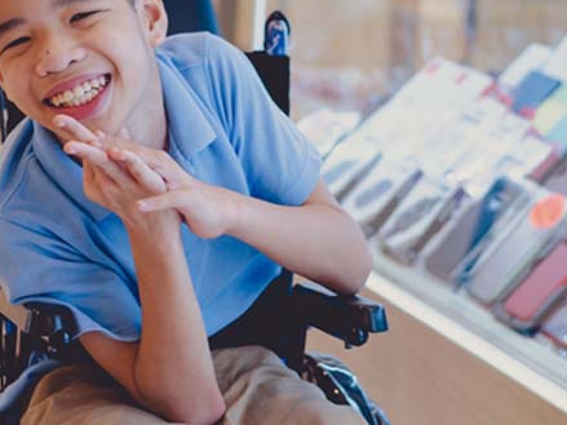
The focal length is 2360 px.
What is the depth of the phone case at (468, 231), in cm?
248.7
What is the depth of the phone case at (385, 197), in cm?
264.3
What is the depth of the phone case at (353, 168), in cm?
266.2
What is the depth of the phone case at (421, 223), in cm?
258.3
